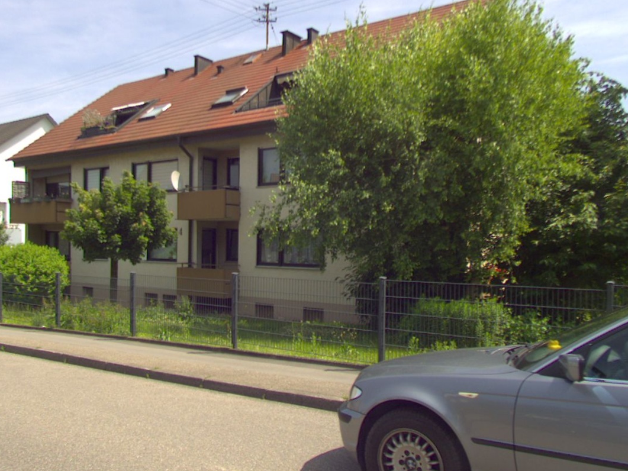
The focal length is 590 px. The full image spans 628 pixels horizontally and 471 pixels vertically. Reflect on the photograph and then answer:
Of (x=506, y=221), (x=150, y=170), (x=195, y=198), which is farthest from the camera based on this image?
(x=150, y=170)

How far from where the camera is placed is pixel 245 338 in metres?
12.1

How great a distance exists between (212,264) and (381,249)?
35.1ft

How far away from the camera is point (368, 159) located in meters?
12.0

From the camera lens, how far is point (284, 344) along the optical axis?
11.1 m

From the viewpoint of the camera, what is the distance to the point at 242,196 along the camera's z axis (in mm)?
20367

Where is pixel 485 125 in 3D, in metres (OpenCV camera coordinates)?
(3.04, -1.94, 11.29)

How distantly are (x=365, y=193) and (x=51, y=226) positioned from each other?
69.2 ft

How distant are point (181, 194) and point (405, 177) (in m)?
10.6

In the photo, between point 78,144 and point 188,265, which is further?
point 78,144

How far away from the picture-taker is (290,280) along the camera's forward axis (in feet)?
63.3

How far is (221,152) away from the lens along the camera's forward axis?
22400 millimetres

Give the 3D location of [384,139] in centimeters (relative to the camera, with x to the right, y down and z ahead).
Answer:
(143, -195, 1270)

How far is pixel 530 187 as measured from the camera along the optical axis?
36.5 feet

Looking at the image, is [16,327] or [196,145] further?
[196,145]

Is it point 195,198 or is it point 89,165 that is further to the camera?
point 89,165

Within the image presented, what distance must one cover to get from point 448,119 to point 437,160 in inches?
31.6

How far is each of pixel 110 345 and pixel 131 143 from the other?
1432 cm

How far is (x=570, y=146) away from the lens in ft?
45.1

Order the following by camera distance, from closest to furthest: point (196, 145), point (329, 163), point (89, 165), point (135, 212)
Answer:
point (329, 163) → point (135, 212) → point (196, 145) → point (89, 165)

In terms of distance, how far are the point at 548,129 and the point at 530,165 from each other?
713mm

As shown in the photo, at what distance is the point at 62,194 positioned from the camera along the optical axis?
27970 millimetres

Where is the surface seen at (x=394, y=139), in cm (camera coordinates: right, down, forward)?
(161, -191, 1257)
